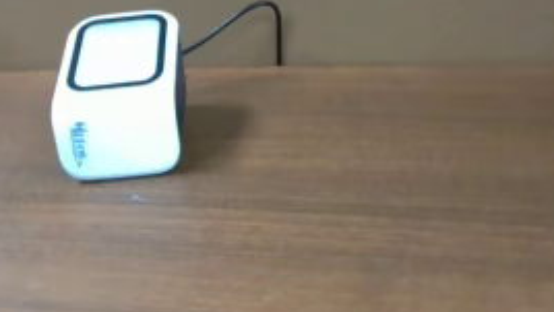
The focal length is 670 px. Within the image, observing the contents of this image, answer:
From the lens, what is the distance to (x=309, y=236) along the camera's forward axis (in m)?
0.414

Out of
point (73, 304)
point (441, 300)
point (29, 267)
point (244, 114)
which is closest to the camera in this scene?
point (441, 300)

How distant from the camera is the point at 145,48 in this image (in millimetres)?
504

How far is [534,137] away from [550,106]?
53 mm

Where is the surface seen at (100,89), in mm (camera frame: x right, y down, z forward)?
(-126, -48, 476)

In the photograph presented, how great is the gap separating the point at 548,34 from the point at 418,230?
27.3 centimetres

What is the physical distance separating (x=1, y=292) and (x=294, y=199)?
0.187 m

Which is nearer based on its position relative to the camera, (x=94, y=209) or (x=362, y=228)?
(x=362, y=228)

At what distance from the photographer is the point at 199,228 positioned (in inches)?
17.07

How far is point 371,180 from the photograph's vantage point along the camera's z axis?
461 mm

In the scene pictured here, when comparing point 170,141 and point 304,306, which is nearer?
point 304,306

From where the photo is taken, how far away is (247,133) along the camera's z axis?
53.2 cm

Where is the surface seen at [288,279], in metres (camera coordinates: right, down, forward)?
(0.007, 0.069, 0.383)

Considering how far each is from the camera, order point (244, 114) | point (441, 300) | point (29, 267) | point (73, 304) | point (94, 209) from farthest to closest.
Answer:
1. point (244, 114)
2. point (94, 209)
3. point (29, 267)
4. point (73, 304)
5. point (441, 300)

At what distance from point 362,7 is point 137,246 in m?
0.304

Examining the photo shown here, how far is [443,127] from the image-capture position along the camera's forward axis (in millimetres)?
512

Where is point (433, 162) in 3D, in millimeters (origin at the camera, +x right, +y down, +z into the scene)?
(109, 4, 471)

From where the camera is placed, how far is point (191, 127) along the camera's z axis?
55.2 cm

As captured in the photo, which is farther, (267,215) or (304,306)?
(267,215)

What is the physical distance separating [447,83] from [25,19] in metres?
0.417

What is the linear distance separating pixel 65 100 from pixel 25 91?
200mm

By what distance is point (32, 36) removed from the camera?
2.214ft

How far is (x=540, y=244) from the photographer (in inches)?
15.27
